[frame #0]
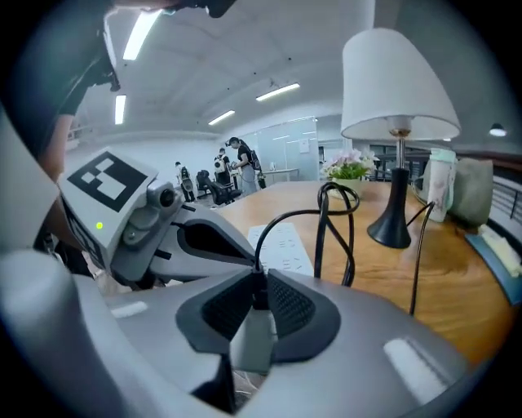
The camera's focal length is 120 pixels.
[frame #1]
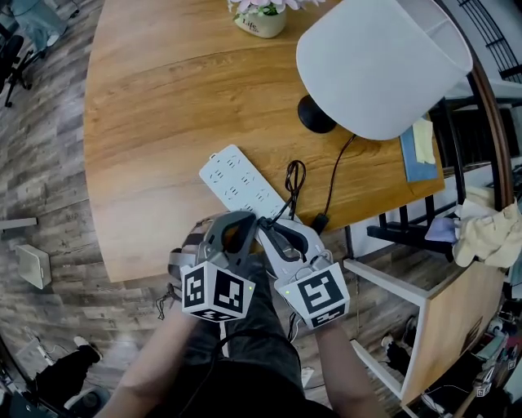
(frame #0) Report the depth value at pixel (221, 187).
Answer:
Somewhere near 233.1 centimetres.
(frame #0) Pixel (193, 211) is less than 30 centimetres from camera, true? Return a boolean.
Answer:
True
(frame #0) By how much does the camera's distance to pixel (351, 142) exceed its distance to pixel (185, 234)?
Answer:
Just about 278.1 centimetres.
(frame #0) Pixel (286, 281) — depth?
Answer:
It's 8.1 centimetres away.
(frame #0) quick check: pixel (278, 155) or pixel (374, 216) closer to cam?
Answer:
Pixel (374, 216) is nearer the lens.
